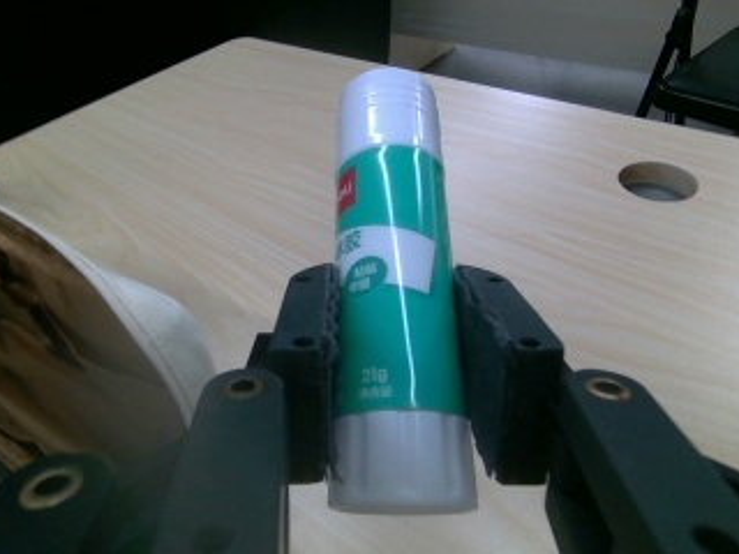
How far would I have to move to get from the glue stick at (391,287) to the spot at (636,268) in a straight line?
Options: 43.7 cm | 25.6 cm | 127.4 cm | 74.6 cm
25.6 cm

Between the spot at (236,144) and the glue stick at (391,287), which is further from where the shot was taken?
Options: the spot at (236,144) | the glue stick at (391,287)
the spot at (236,144)

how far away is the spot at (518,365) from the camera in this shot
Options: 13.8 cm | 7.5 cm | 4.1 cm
7.5 cm

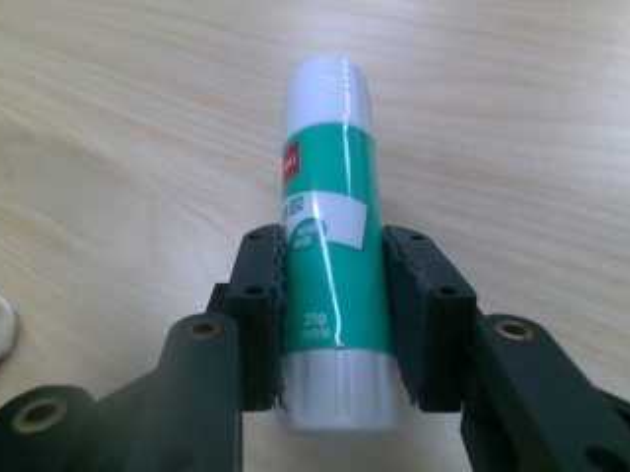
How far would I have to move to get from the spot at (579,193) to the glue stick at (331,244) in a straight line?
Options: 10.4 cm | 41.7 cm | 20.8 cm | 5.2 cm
10.4 cm

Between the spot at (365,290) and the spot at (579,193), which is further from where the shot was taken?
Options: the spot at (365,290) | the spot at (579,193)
the spot at (579,193)

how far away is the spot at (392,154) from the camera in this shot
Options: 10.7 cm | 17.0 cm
17.0 cm

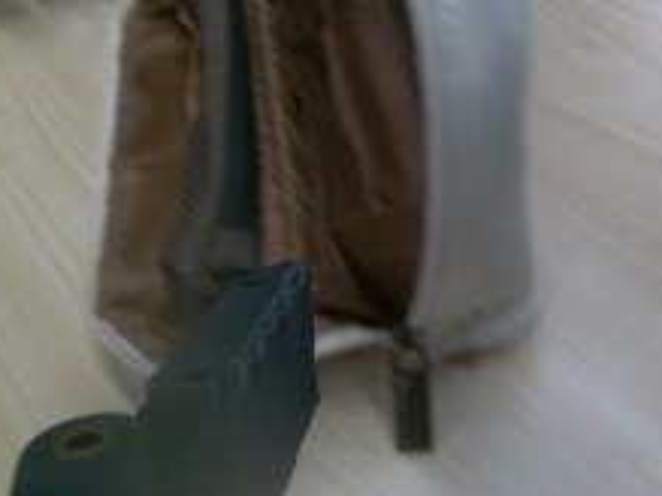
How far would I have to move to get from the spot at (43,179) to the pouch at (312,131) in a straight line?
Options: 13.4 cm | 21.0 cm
13.4 cm

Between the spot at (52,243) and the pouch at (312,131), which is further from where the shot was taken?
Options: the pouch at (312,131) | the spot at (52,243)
the spot at (52,243)

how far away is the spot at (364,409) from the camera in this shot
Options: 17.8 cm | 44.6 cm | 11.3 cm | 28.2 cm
17.8 cm

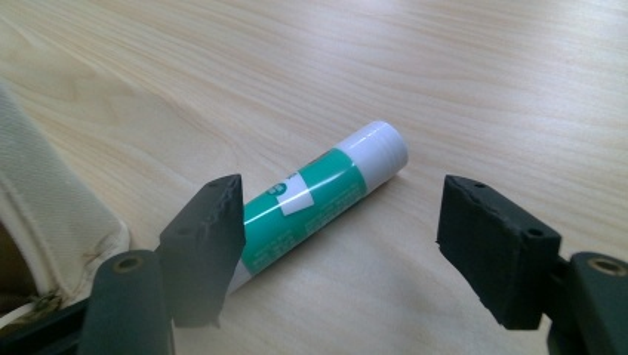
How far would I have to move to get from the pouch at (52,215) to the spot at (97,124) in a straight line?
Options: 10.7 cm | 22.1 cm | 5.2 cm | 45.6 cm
10.7 cm

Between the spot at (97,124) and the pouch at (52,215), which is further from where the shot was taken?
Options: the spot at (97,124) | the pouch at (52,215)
the spot at (97,124)

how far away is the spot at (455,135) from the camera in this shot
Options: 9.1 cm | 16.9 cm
16.9 cm

